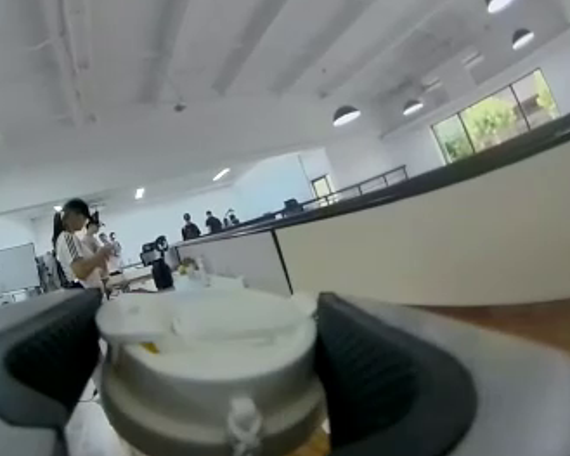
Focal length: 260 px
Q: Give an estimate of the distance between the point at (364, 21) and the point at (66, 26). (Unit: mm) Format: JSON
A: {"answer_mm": 4388}
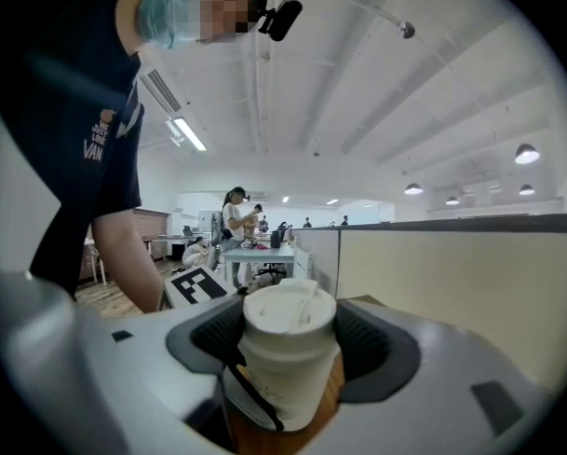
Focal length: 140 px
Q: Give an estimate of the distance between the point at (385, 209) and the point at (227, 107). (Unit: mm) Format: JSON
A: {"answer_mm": 5844}
